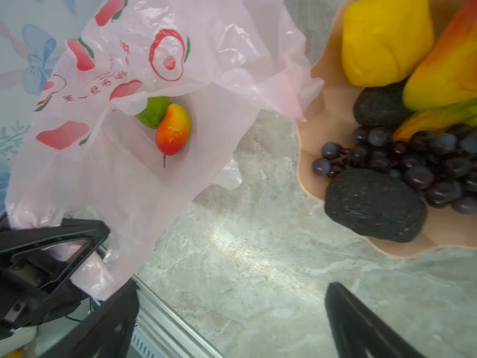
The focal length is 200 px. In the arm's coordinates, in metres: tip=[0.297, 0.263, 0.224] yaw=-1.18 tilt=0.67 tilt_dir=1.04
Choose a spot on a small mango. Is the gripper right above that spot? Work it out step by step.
Small mango: pixel (173, 129)
Going straight down, the gripper lands at: (300, 225)
Offset right in the image ≈ -0.200 m
Offset up in the image ≈ 0.143 m
Image right, in the arm's axes = (cos(yaw), sin(yaw)) = (cos(-1.18), sin(-1.18)) = (0.381, -0.925)
Image up, in the arm's axes = (-sin(yaw), cos(yaw)) = (0.925, 0.381)
Move = offset right × image right + offset up × image up = -0.200 × (0.381, -0.925) + 0.143 × (0.925, 0.381) = (0.056, 0.239) m
Goal = tip + move = (0.297, 0.263) + (0.056, 0.239) = (0.353, 0.502) m
Length of the move = √(0.056² + 0.239²) = 0.245 m
Lined up (within 0.02 m)? 0.245 ≥ 0.02, so no
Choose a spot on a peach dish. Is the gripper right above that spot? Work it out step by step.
Peach dish: pixel (314, 124)
Going straight down, the gripper lands at: (300, 225)
Offset right in the image ≈ 0.025 m
Offset up in the image ≈ 0.121 m
Image right, in the arm's axes = (cos(yaw), sin(yaw)) = (cos(-1.18), sin(-1.18)) = (0.381, -0.925)
Image up, in the arm's axes = (-sin(yaw), cos(yaw)) = (0.925, 0.381)
Move = offset right × image right + offset up × image up = 0.025 × (0.381, -0.925) + 0.121 × (0.925, 0.381) = (0.121, 0.023) m
Goal = tip + move = (0.297, 0.263) + (0.121, 0.023) = (0.418, 0.286) m
Length of the move = √(0.121² + 0.023²) = 0.123 m
Lined up (within 0.02 m)? 0.123 ≥ 0.02, so no
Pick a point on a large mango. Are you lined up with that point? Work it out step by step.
Large mango: pixel (472, 52)
Going straight down, the gripper lands at: (300, 225)
Offset right in the image ≈ 0.135 m
Offset up in the image ≈ 0.138 m
Image right, in the arm's axes = (cos(yaw), sin(yaw)) = (cos(-1.18), sin(-1.18)) = (0.381, -0.925)
Image up, in the arm's axes = (-sin(yaw), cos(yaw)) = (0.925, 0.381)
Move = offset right × image right + offset up × image up = 0.135 × (0.381, -0.925) + 0.138 × (0.925, 0.381) = (0.179, -0.072) m
Goal = tip + move = (0.297, 0.263) + (0.179, -0.072) = (0.476, 0.191) m
Length of the move = √(0.179² + (-0.072)²) = 0.193 m
Lined up (within 0.02 m)? 0.193 ≥ 0.02, so no
